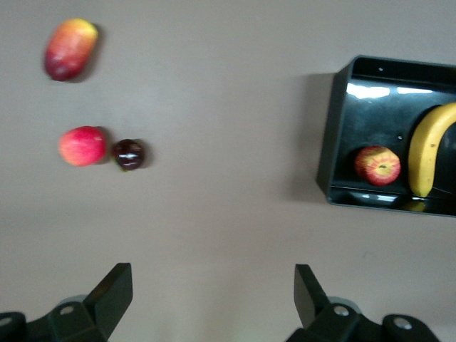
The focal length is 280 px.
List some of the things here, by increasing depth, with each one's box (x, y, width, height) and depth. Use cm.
- red yellow mango: [44, 18, 54, 63], 47.4 cm
- red apple: [354, 145, 47, 41], 49.0 cm
- red apple: [58, 126, 48, 41], 49.7 cm
- yellow banana: [408, 103, 48, 94], 50.4 cm
- dark purple plum: [111, 139, 34, 33], 51.1 cm
- black plastic tray: [317, 56, 139, 160], 53.0 cm

